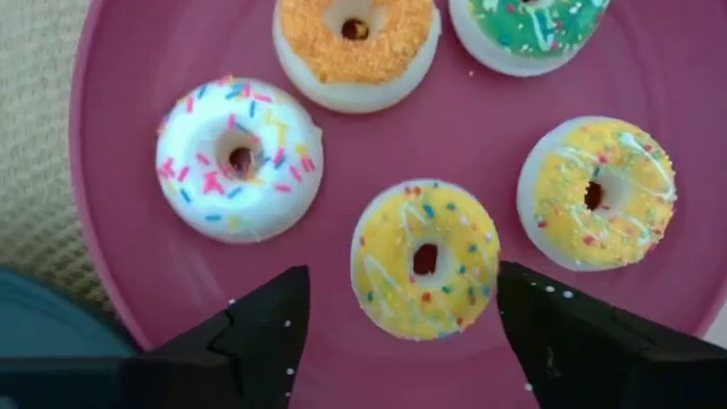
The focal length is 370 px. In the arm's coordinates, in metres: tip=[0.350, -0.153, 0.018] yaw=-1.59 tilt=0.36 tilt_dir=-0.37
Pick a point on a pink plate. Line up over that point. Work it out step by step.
Pink plate: at (125, 68)
Spot straight below the gripper: (400, 272)
Offset right in the picture ≈ -0.077 m
Offset up in the picture ≈ 0.060 m
Picture right, in the arm's axes = (cos(yaw), sin(yaw)) = (cos(-1.59), sin(-1.59)) = (-0.019, -1.000)
Picture up, in the arm's axes = (-sin(yaw), cos(yaw)) = (1.000, -0.019)
Move = offset right × picture right + offset up × picture up = -0.077 × (-0.019, -1.000) + 0.060 × (1.000, -0.019) = (0.061, 0.076) m
Target = tip + move = (0.350, -0.153) + (0.061, 0.076) = (0.411, -0.077) m
Distance to move = √(0.061² + 0.076²) = 0.097 m
Lined up before the move (within 0.02 m)? 0.097 ≥ 0.02, so no
